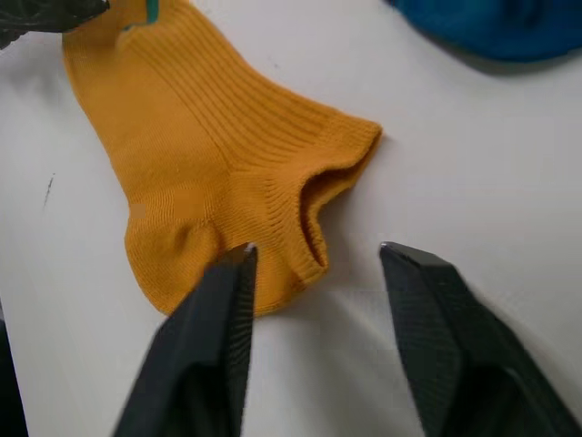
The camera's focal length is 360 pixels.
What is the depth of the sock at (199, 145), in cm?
14.8
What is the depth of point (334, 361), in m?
0.102
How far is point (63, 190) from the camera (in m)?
0.177
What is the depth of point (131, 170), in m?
0.153
